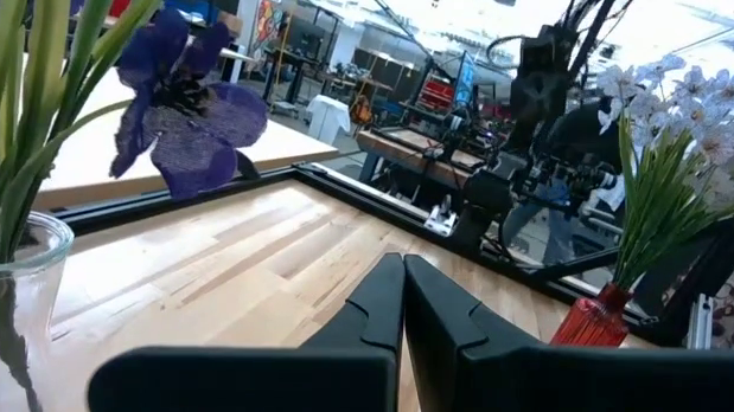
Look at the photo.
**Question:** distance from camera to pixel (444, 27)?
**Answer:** 4.51 m.

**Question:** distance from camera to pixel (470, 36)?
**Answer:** 4.43 m.

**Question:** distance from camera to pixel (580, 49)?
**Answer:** 0.56 m.

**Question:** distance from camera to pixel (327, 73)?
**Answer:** 5.06 m.

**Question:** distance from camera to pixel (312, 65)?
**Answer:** 5.06 m.

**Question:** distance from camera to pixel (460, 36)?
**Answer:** 4.46 m.

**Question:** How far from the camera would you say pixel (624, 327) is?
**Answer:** 0.41 m.

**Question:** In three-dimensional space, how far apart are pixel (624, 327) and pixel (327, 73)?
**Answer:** 5.08 m.

